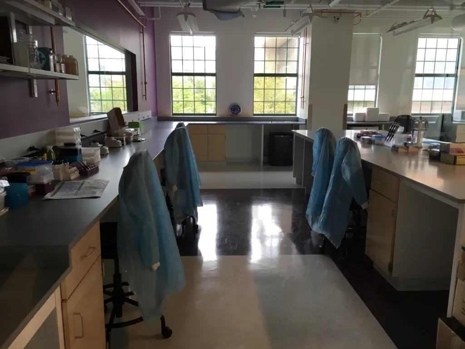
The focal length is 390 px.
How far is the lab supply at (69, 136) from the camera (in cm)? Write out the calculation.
Endpoints: (54, 135), (80, 135)
True size ≈ 21.3 cm
Size in the image = 80 − 54 = 26 px
Distance = focal length × true size / size in the image = 390 × 21.3 / 26 = 319.5 cm
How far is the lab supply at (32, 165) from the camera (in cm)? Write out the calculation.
Endpoints: (16, 165), (52, 165)
True size ≈ 19.8 cm
Size in the image = 52 − 16 = 36 px
Distance = focal length × true size / size in the image = 390 × 19.8 / 36 = 214.5 cm
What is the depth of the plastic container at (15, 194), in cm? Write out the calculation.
Endpoints: (11, 182), (11, 209)
True size ≈ 12.9 cm
Size in the image = 209 − 182 = 27 px
Distance = focal length × true size / size in the image = 390 × 12.9 / 27 = 186.3 cm
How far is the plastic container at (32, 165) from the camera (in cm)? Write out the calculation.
Endpoints: (16, 165), (52, 165)
True size ≈ 19.8 cm
Size in the image = 52 − 16 = 36 px
Distance = focal length × true size / size in the image = 390 × 19.8 / 36 = 214.5 cm
